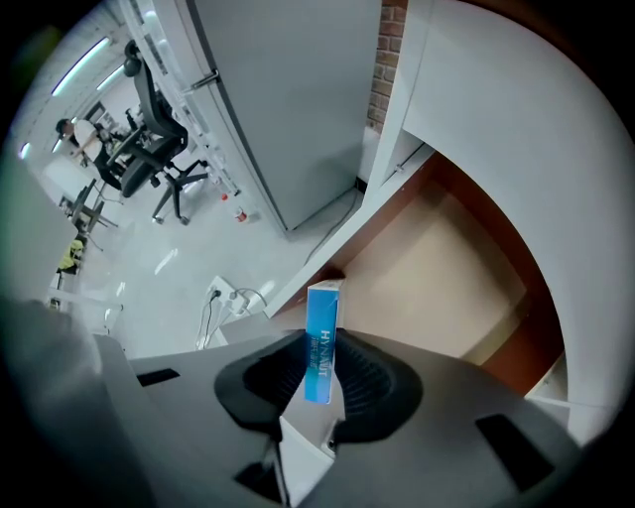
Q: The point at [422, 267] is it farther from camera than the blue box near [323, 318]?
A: Yes
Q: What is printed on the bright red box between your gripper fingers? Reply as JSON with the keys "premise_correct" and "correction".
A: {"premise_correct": false, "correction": "The box between the gripper fingers is blue and white, not bright red."}
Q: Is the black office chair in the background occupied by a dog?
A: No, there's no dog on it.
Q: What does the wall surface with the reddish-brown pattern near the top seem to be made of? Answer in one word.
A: Brick
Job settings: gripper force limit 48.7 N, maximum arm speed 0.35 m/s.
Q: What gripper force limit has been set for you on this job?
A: The gripper force limit is 48.7 N.
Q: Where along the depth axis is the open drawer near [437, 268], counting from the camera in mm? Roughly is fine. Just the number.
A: 200
